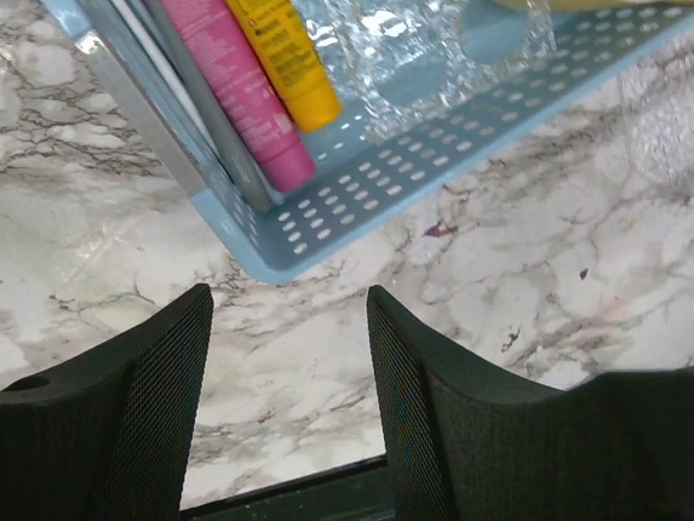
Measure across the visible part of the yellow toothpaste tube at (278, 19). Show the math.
True size ≈ 3.0 cm
Endpoints: (247, 38), (295, 10)
Size in pixels = √((295 − 247)² + (38 − 10)²) = 56 px
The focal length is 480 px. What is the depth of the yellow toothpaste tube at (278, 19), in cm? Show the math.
Depth = focal length × true size ÷ size in pixels = 480 × 3.0 ÷ 56 = 25.7 cm
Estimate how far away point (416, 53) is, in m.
0.30
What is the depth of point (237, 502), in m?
0.41
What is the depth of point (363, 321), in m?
0.37
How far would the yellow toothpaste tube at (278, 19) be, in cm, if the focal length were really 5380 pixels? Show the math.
Depth = focal length × true size ÷ size in pixels = 5380 × 3.0 ÷ 56 = 288.2 cm
